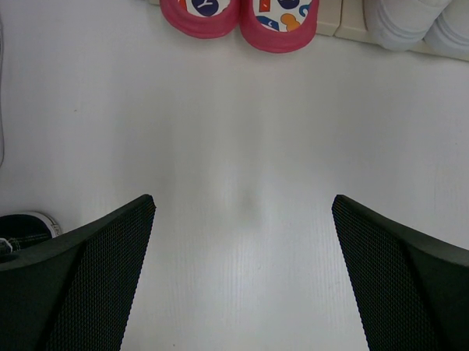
fingertips to the black sneaker at [25, 229] along approach axis - 5.7 cm
the black sneaker at [25, 229] left-right offset - left: 20.9 cm
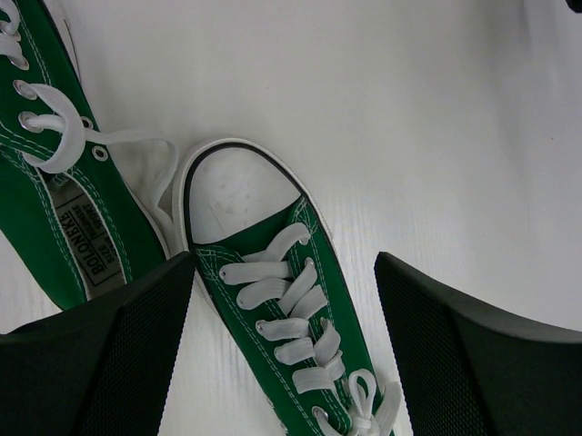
fingertips to the green white-laced sneaker at [251, 224] along approach axis - 4.4 cm
the green white-laced sneaker at [251, 224] left-right offset - left: 1.9 cm
